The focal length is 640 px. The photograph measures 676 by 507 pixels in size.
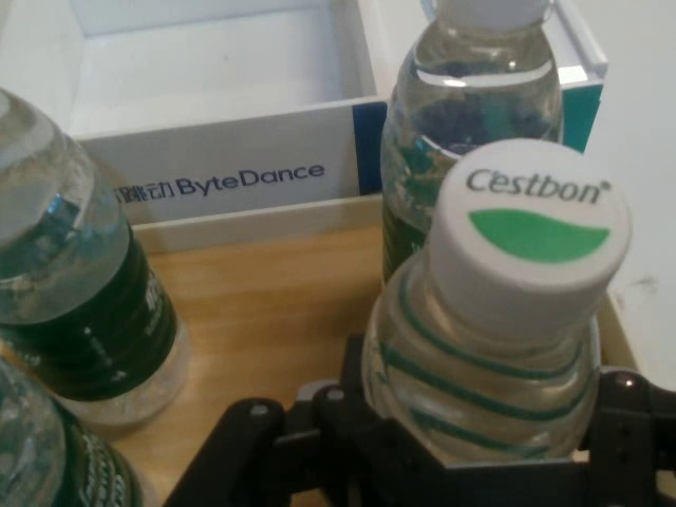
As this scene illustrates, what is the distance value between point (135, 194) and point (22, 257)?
132mm

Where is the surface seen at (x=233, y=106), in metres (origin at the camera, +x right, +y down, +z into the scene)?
(-0.068, -0.095, 0.413)

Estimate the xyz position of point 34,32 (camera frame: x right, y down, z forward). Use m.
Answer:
(-0.179, -0.130, 0.380)

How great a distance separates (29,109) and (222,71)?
253mm

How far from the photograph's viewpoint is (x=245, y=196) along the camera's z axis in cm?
33.5

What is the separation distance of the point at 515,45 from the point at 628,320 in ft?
0.584

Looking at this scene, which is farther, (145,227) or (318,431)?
(145,227)

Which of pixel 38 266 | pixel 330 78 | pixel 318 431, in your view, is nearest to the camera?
pixel 318 431

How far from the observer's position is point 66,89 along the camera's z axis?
0.415 m

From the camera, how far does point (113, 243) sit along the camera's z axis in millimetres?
223

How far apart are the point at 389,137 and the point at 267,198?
0.427 ft

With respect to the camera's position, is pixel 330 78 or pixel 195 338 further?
pixel 330 78

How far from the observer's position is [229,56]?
1.450 ft

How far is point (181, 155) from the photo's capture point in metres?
0.309

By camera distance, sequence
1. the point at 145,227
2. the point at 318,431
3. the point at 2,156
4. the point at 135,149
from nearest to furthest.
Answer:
the point at 318,431
the point at 2,156
the point at 135,149
the point at 145,227

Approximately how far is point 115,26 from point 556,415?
0.438 m

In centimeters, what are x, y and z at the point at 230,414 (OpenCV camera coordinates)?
(-2.2, 3.3, 12.9)

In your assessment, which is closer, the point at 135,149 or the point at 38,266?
the point at 38,266

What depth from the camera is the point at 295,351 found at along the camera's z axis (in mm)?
308

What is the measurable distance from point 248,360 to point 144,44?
0.266 meters

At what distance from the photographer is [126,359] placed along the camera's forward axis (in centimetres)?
25.3

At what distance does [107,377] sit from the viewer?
253 millimetres

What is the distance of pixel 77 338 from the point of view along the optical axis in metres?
0.230
